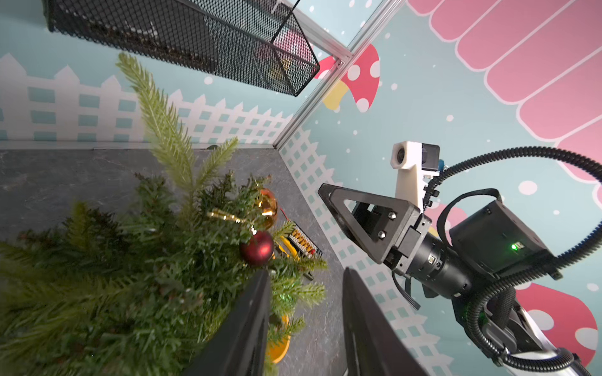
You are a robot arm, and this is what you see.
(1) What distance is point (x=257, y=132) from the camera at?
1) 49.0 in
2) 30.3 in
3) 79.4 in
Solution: 2
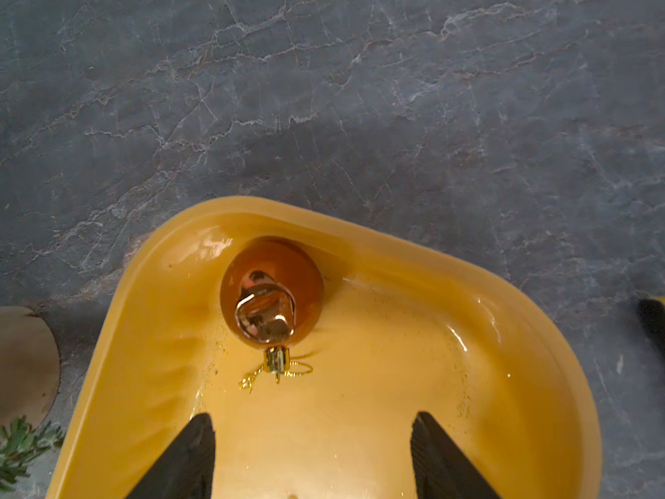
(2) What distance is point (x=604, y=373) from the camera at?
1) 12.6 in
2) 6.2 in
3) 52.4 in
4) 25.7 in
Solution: 2
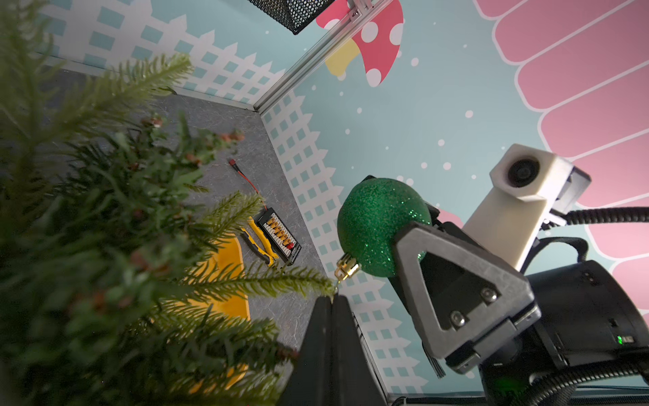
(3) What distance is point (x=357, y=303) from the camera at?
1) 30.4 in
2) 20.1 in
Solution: 1
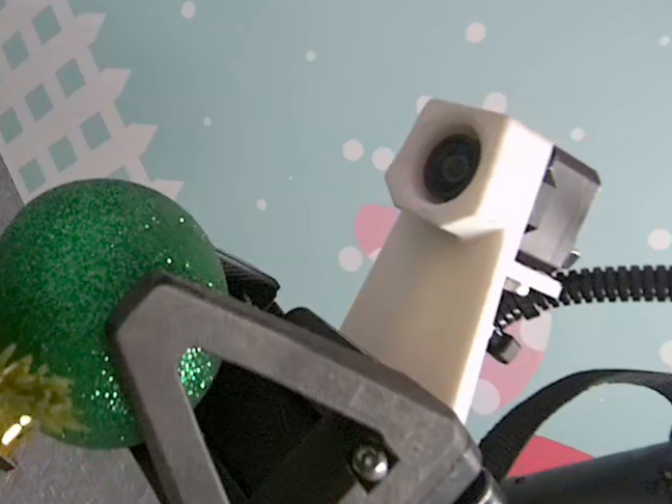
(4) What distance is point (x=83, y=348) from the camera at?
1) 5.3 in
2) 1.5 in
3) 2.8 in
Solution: 1
